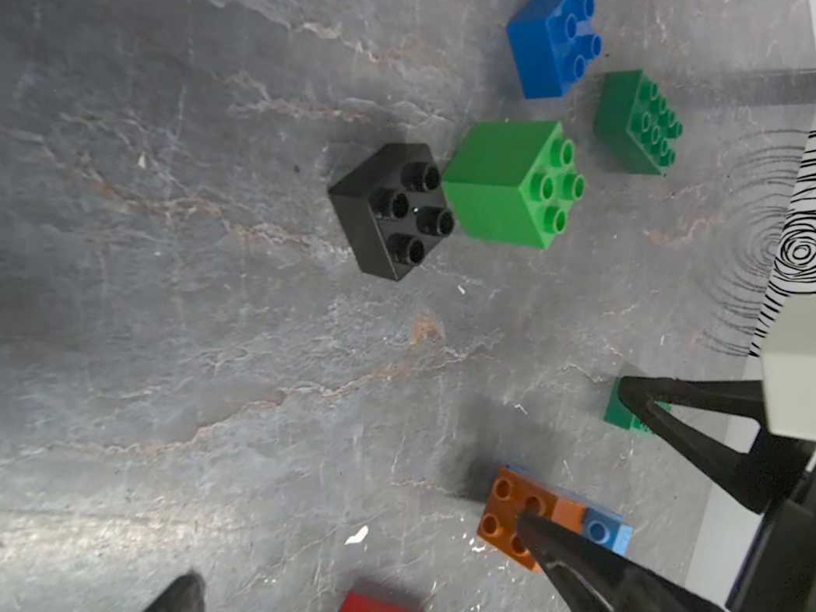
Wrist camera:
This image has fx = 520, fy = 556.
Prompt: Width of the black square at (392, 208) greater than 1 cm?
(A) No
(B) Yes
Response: B

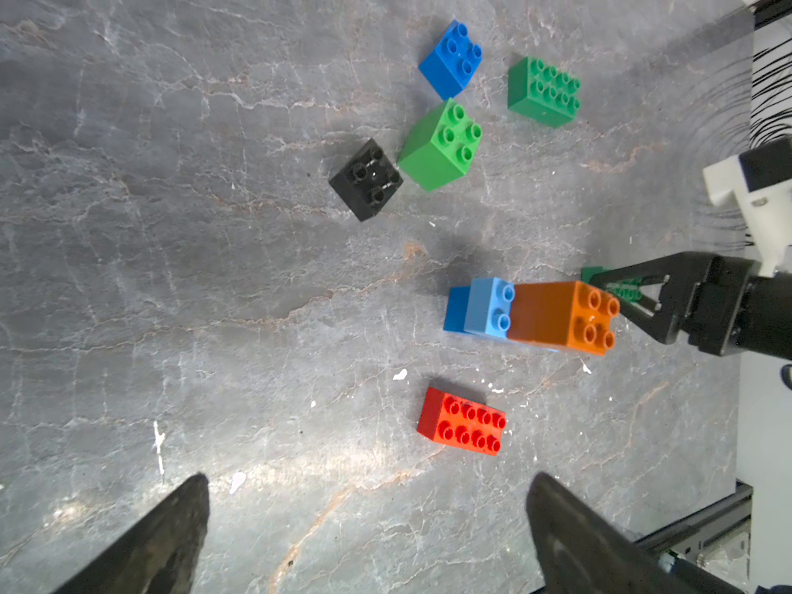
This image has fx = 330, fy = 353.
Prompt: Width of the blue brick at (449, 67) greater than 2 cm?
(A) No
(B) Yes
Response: B

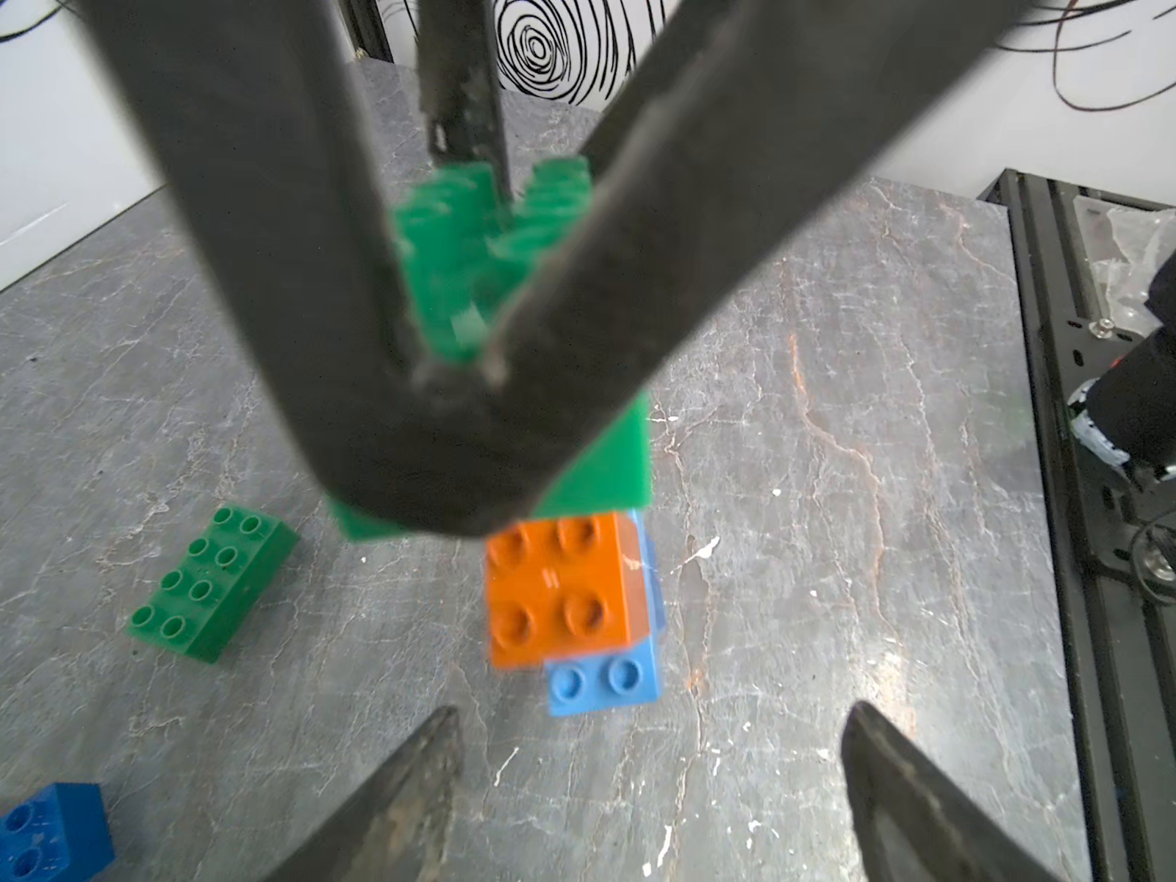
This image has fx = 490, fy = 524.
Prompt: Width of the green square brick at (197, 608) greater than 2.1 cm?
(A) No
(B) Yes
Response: B

